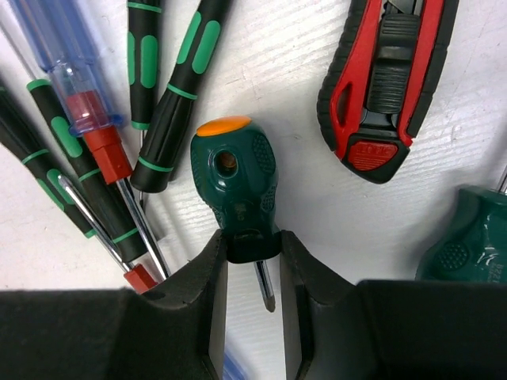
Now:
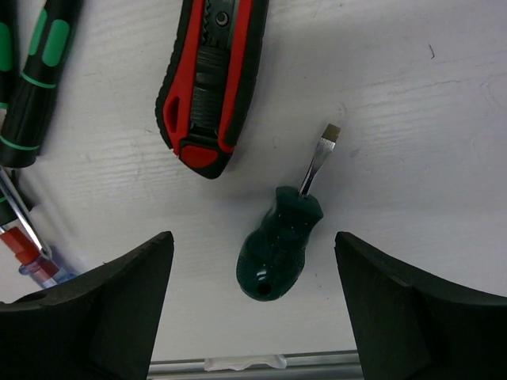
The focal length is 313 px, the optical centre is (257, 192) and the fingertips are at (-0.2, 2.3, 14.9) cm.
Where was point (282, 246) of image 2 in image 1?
[496, 260]
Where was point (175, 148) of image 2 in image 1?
[341, 147]
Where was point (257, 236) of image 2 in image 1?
[445, 250]
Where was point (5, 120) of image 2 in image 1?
[147, 140]
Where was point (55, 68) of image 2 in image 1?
[199, 77]
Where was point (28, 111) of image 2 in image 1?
[172, 125]
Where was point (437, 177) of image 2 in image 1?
out of view
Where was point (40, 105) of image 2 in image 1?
[183, 119]
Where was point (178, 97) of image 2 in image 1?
[351, 83]
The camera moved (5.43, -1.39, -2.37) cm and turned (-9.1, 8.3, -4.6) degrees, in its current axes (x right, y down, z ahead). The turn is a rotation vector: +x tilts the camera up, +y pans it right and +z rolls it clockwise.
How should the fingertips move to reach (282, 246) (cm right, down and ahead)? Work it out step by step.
Match in image 1: (496, 260)
Lens distortion: small
Without the rotation = (496, 260) rotated by (9.1, -8.3, 4.6) degrees = (423, 221)
Shift in x = 423 - 282 = 141 px
Pixels from centre = 423 - 257 = 166 px
Depth = (focal length * move right - pixels from centre * move ahead) / shift = (313 * 5.43 - 166 * (-2.37)) / 141 = (1699.59 - (-393.42)) / 141 = 2093.01 / 141 = 14.8 cm
Right of the camera = (x - centre x) * depth / focal length = (282 - 257) * 14.8 / 313 = 1.2 cm
Down from the camera = (y - centre y) * depth / focal length = (246 - 192) * 14.8 / 313 = 2.6 cm
Offset = (right, down, depth) - fingertips = (1.2, 2.6, 14.8) - (-0.2, 2.3, 14.9) = (1.4, 0.3, -0.1) cm
Between the fingers? yes
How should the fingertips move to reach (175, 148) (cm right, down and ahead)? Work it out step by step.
Match in image 1: (341, 147)
Lens distortion: small
Without the rotation = (341, 147) rotated by (9.1, -8.3, 4.6) degrees = (301, 102)
Shift in x = 301 - 175 = 126 px
Pixels from centre = 301 - 257 = 44 px
Depth = (focal length * move right - pixels from centre * move ahead) / shift = (313 * 5.43 - 44 * (-2.37)) / 126 = (1699.59 - (-104.28)) / 126 = 1803.87 / 126 = 14.3 cm
Right of the camera = (x - centre x) * depth / focal length = (175 - 257) * 14.3 / 313 = -3.7 cm
Down from the camera = (y - centre y) * depth / focal length = (148 - 192) * 14.3 / 313 = -2.0 cm
Offset = (right, down, depth) - fingertips = (-3.7, -2.0, 14.3) - (-0.2, 2.3, 14.9) = (-3.5, -4.3, -0.6) cm
Between the fingers? no
